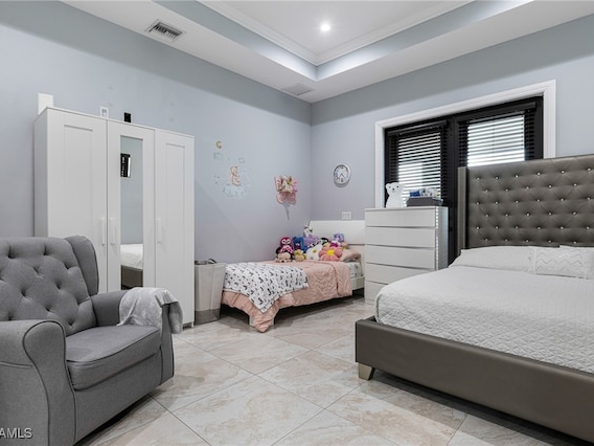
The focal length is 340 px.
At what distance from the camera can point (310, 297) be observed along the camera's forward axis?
12.0ft

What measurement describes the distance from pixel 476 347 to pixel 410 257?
2.09 metres

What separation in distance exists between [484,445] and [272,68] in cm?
399

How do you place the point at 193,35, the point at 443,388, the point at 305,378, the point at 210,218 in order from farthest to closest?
1. the point at 210,218
2. the point at 193,35
3. the point at 305,378
4. the point at 443,388

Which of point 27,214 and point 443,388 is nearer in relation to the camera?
point 443,388

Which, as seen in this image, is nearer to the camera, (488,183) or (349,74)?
(488,183)

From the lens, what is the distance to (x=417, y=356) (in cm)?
194

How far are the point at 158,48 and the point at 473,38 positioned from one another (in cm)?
318

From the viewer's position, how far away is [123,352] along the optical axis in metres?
1.64

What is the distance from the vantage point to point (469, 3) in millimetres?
3211

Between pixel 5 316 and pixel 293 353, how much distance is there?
1800 mm

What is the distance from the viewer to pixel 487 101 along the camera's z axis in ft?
11.8

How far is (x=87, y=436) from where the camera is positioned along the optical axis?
5.32ft

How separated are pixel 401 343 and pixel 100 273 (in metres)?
2.29

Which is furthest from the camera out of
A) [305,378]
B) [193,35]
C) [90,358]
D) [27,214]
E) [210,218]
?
[210,218]

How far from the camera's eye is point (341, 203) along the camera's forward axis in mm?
4938

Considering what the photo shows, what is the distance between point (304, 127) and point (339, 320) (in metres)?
3.03

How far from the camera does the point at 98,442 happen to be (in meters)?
1.58

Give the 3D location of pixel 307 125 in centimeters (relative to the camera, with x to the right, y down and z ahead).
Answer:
(17, -151, 532)

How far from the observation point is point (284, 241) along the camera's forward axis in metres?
4.73

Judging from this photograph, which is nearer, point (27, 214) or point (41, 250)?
point (41, 250)

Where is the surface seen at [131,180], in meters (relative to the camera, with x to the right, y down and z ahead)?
(-1.41, -0.36, 2.91)

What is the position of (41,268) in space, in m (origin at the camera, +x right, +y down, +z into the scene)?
(-1.42, 0.25, 1.90)
